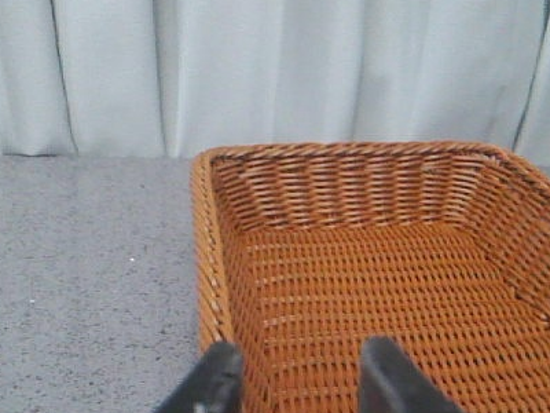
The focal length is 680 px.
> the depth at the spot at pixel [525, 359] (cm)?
I'd say 37.1 centimetres.
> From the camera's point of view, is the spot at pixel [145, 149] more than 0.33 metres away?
yes
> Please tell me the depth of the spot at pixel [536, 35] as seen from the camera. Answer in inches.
Maybe 24.5 inches.
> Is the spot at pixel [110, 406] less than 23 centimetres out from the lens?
no
